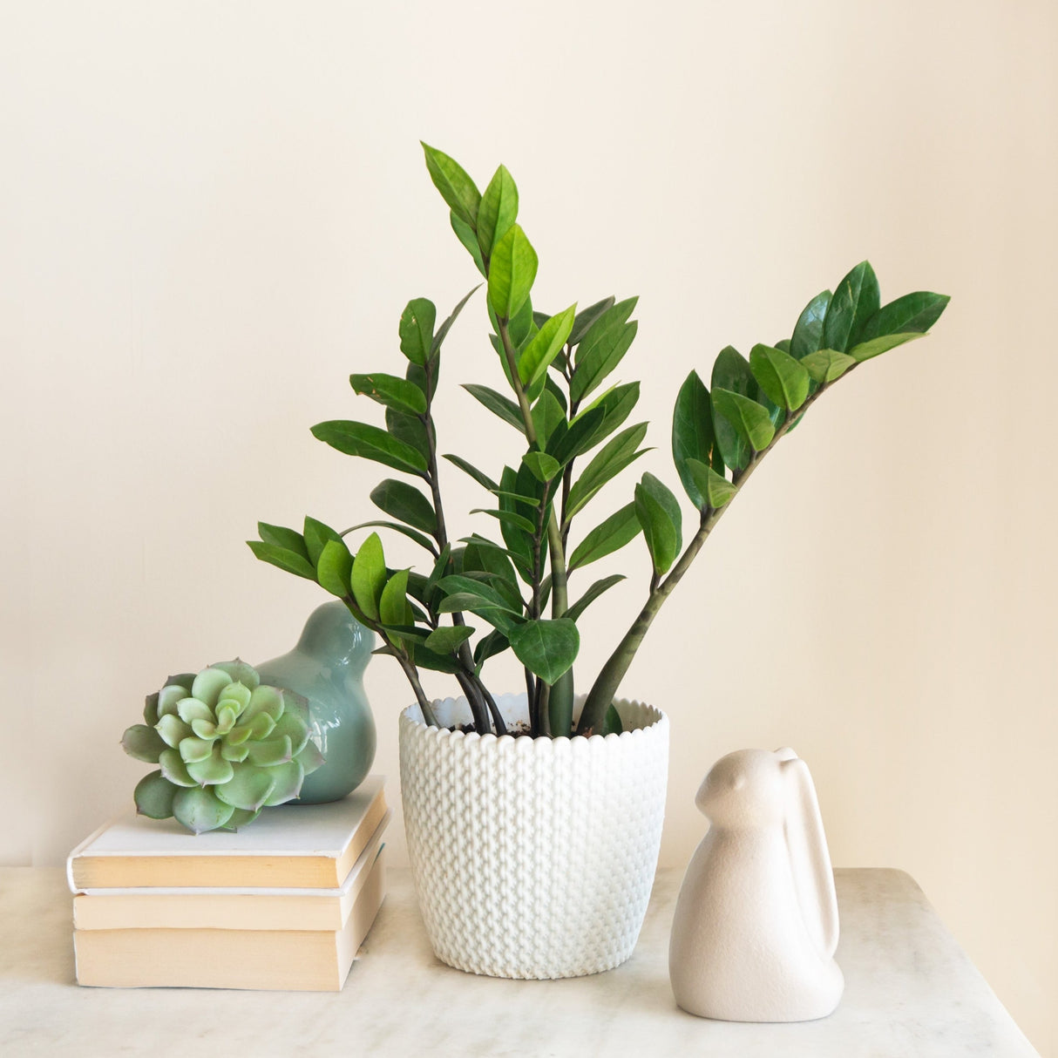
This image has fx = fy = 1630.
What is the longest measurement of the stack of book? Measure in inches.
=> 7.3 in
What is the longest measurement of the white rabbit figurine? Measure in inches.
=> 6.1 in
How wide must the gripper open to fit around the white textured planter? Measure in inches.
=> 7.3 in
